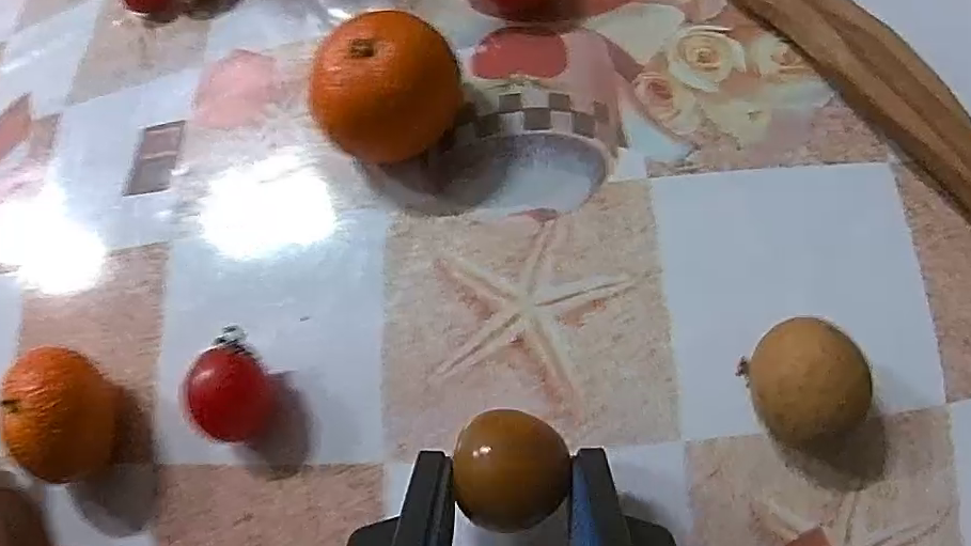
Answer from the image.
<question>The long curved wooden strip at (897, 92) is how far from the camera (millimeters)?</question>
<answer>140 mm</answer>
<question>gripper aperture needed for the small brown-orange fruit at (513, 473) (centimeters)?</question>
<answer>2.1 cm</answer>
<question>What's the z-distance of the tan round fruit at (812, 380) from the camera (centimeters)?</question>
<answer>11.4 cm</answer>
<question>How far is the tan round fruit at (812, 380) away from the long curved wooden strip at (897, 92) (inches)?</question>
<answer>3.3 in</answer>
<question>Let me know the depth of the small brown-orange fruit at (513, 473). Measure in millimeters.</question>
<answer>107 mm</answer>
